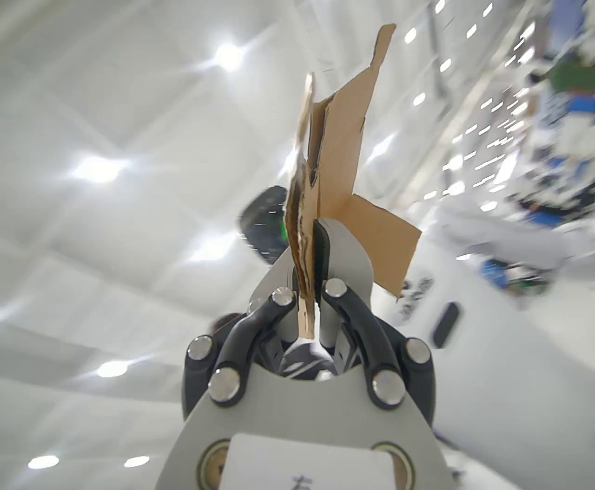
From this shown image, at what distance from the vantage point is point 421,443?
0.158ft

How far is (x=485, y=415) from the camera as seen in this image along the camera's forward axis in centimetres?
26.1

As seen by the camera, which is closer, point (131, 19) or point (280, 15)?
point (131, 19)

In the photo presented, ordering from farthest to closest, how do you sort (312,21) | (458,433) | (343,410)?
(312,21)
(458,433)
(343,410)

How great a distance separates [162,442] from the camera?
10.649 ft

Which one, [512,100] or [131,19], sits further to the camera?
[512,100]

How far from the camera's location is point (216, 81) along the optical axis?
3514 millimetres

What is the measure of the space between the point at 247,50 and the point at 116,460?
22.243ft

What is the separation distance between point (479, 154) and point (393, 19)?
342.9cm

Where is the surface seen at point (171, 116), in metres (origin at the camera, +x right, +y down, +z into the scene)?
(-2.136, -1.934, 3.378)

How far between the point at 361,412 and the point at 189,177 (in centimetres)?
444.2

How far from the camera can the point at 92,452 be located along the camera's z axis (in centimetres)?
285.4

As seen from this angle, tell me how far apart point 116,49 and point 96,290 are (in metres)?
3.591

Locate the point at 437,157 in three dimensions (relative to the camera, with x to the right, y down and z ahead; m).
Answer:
(3.272, -2.029, 5.592)

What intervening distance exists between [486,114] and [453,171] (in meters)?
1.437

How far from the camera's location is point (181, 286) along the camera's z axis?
13.587 feet

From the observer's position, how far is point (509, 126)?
184.67 inches

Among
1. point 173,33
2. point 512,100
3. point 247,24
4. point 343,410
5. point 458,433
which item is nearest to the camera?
point 343,410

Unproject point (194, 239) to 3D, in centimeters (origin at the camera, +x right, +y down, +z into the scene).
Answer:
(-210.4, 2.7, 416.6)

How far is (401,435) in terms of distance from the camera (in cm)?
5.0

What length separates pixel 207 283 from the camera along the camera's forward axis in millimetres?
4325

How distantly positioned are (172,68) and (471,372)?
4.512 m
